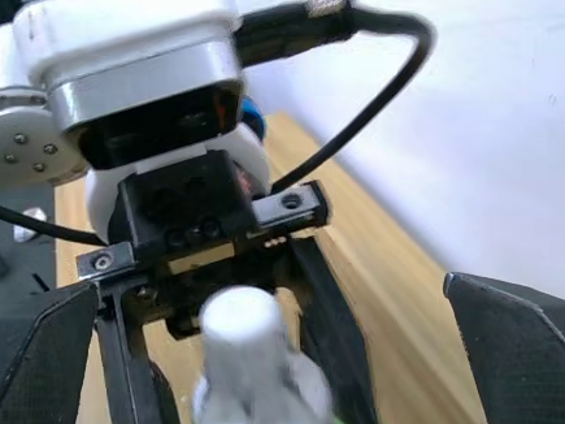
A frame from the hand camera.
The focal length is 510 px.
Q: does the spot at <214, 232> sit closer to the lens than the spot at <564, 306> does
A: no
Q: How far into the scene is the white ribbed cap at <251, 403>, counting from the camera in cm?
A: 8.8 cm
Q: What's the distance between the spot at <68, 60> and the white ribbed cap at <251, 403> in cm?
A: 7.5 cm
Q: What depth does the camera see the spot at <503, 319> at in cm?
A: 8.6 cm
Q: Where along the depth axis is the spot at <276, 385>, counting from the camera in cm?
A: 8.9 cm
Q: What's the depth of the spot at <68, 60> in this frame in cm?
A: 9.8 cm
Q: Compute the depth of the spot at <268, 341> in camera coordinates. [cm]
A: 8.6 cm
